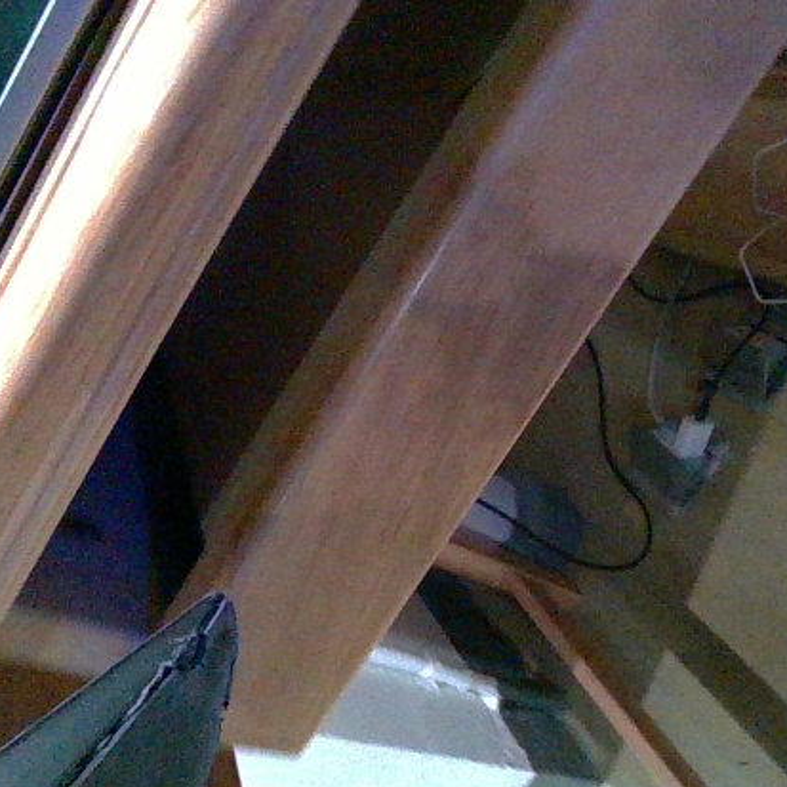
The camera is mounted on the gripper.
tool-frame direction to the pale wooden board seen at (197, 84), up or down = up
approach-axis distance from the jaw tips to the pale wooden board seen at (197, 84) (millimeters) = 57
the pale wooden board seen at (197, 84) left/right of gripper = left
